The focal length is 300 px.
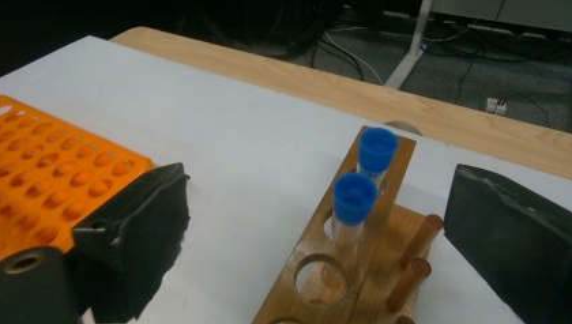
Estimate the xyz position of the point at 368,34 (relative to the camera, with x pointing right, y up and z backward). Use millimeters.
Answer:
(500, 774, -1792)

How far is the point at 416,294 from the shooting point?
0.607 ft

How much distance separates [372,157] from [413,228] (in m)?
0.12

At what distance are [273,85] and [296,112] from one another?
9.7 centimetres

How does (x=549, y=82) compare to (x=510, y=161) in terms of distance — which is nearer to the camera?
(x=510, y=161)

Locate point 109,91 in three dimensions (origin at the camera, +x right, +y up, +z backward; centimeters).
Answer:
(-23.8, 9.5, -39.7)

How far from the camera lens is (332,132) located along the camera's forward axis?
0.32 m

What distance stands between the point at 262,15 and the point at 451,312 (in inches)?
59.26

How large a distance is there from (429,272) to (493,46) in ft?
6.28

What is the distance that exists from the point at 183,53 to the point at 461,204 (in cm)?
51.4

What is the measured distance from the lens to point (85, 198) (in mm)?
215

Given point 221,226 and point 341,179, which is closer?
point 341,179

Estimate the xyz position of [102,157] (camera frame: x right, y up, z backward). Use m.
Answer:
(-0.154, 0.004, -0.247)

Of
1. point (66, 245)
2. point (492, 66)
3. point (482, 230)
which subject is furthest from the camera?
point (492, 66)

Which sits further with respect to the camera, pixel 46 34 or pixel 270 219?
pixel 46 34

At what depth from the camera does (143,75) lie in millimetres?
420

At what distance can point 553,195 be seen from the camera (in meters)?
0.25

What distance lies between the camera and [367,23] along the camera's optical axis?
1.61m

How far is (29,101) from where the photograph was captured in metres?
0.39

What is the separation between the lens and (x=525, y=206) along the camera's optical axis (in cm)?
6.1

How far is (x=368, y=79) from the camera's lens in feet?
4.88

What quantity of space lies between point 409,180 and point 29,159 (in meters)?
0.33

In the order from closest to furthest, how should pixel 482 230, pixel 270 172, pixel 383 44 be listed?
pixel 482 230 → pixel 270 172 → pixel 383 44
